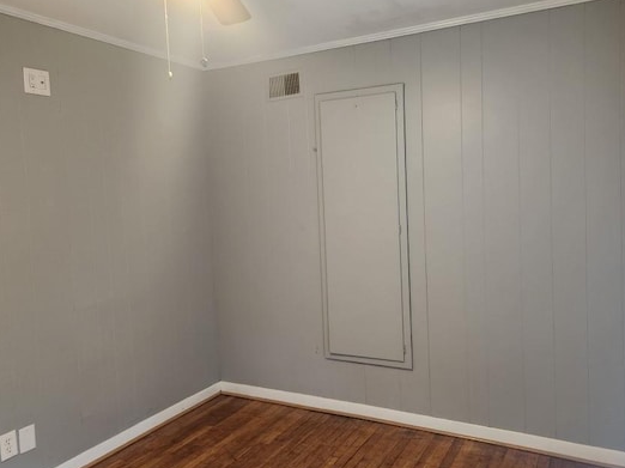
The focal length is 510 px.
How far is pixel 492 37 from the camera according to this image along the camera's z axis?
106 inches

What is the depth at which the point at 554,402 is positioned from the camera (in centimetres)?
268

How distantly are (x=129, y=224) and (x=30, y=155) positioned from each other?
0.70 meters

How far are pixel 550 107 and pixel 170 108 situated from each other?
7.71 feet

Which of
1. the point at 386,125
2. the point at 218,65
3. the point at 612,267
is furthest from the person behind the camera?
the point at 218,65

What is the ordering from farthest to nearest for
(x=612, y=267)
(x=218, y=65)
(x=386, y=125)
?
(x=218, y=65) → (x=386, y=125) → (x=612, y=267)

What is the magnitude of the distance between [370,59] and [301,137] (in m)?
0.67

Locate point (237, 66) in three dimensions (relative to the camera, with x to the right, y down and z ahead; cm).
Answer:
(-52, -118, 353)

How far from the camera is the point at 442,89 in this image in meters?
2.84

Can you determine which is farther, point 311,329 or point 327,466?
point 311,329

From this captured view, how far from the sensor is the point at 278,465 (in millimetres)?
2779

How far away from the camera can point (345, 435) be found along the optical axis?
3060mm

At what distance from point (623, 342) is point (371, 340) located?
1383 mm

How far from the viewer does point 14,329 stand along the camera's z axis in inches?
100

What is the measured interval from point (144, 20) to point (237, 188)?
124 cm

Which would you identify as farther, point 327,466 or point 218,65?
point 218,65

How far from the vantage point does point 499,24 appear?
2.66 m

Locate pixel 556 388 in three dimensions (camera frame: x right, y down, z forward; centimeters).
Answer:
(130, 82, 267)

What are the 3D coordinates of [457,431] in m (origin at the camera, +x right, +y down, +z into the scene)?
(0.85, 1.15, 2.96)

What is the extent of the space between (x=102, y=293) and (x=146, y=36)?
1.52m

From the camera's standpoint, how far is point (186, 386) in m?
3.54

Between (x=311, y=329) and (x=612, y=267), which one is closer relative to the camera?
(x=612, y=267)

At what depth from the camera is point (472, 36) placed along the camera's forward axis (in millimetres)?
2738
